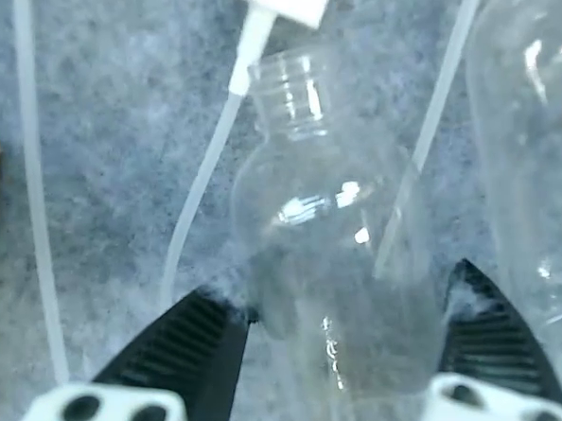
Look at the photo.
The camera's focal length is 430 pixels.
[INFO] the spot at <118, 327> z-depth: 14cm.
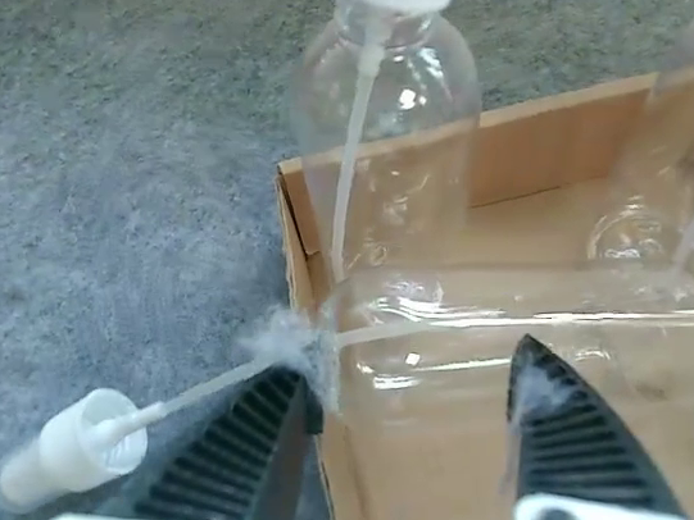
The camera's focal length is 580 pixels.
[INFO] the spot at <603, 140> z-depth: 19cm.
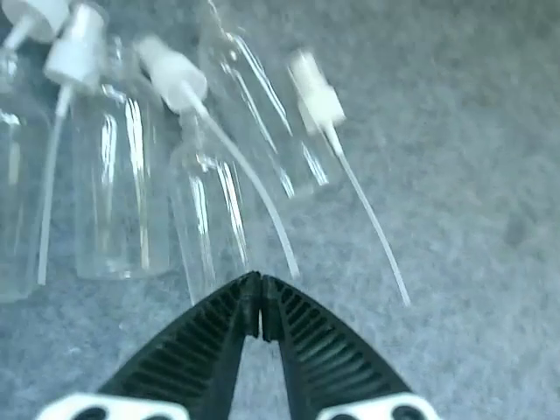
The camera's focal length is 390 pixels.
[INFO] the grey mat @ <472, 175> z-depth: 25cm.
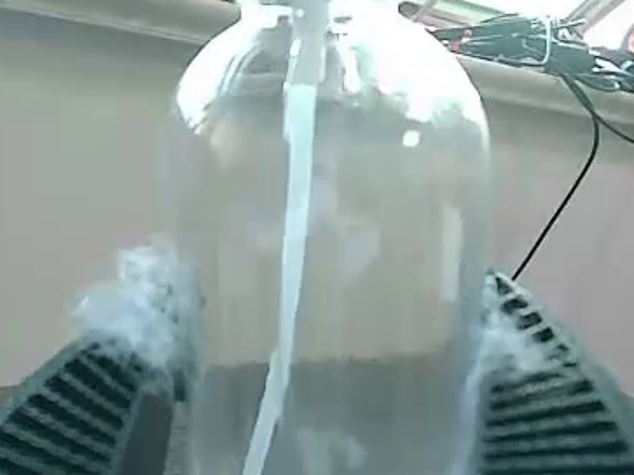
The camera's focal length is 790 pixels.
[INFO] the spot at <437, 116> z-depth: 11cm.
